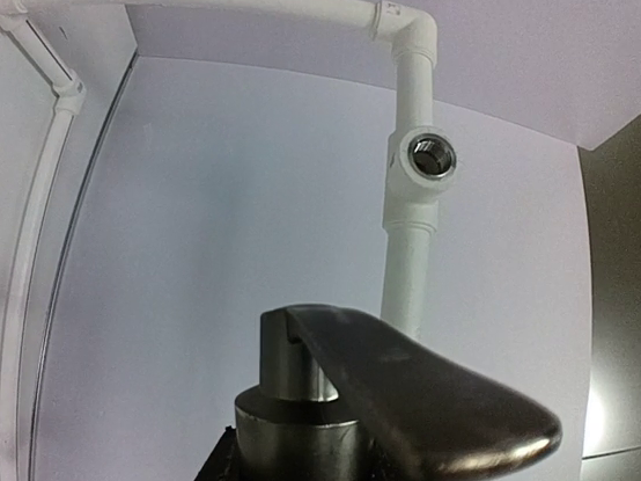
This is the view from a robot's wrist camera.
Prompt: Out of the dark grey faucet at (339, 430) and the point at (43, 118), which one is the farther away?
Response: The point at (43, 118).

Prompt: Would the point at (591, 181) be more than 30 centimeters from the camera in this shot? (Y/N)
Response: Y.

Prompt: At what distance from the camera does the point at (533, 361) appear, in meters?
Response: Approx. 0.596 meters.

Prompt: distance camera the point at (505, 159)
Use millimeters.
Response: Approx. 699 millimeters.

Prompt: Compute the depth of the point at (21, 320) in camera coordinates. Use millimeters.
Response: Approx. 357 millimeters.

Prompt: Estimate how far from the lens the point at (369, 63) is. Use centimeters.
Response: Approx. 64.2 centimeters.

